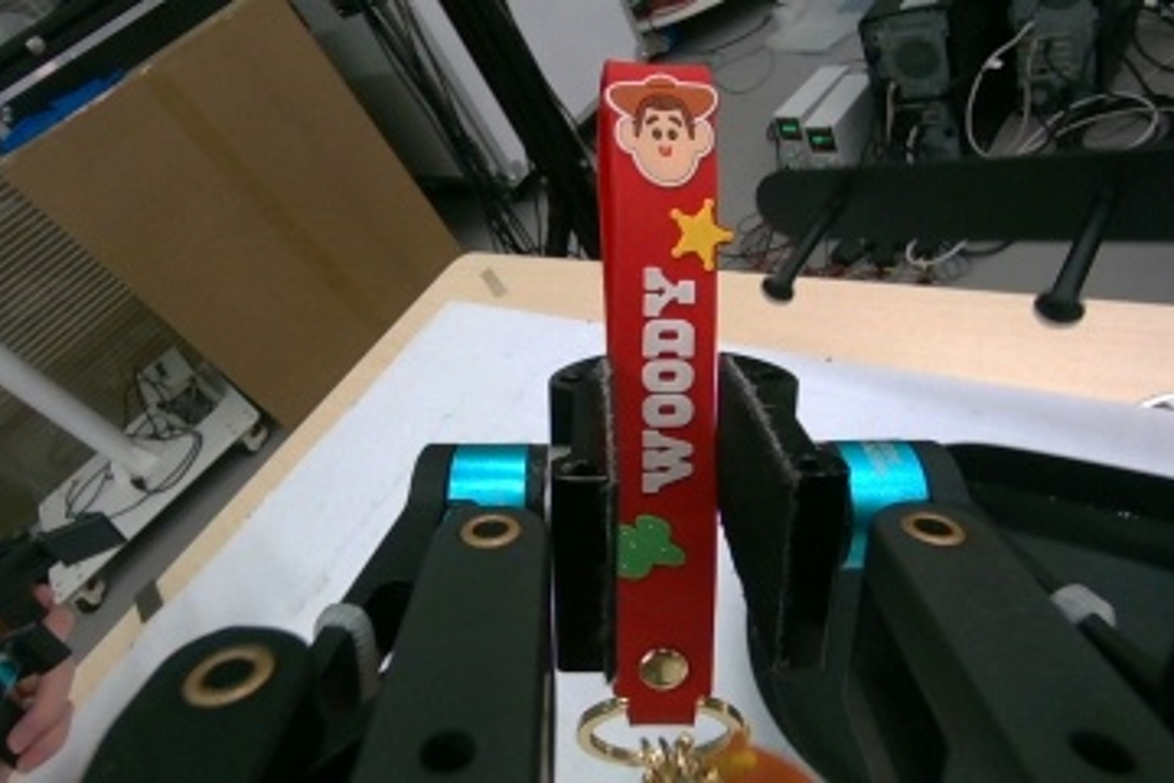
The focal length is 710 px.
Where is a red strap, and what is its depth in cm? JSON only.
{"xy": [657, 158], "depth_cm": 9.1}
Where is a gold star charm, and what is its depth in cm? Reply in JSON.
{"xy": [706, 236], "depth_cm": 9.3}
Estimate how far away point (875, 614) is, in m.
0.071
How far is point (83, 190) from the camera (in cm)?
146.9
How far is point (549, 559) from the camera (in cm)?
6.6
